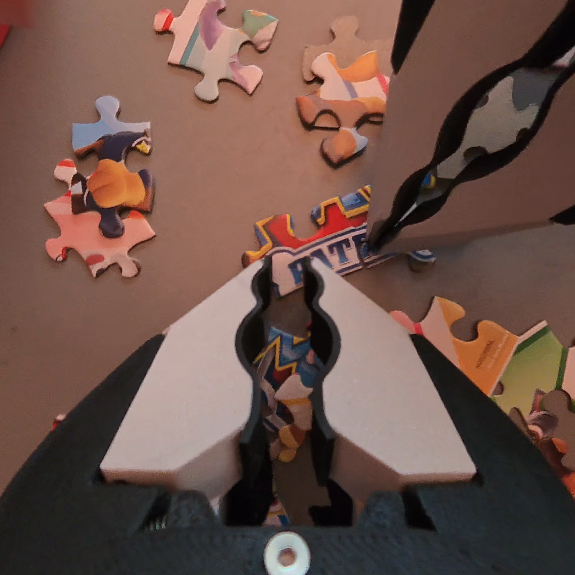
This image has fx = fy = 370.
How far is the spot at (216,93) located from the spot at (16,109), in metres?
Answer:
Around 0.088m
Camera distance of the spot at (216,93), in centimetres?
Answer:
Around 15.9cm
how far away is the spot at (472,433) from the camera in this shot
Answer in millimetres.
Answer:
Around 69mm
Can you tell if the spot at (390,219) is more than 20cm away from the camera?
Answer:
No
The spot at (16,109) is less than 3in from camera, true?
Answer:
No
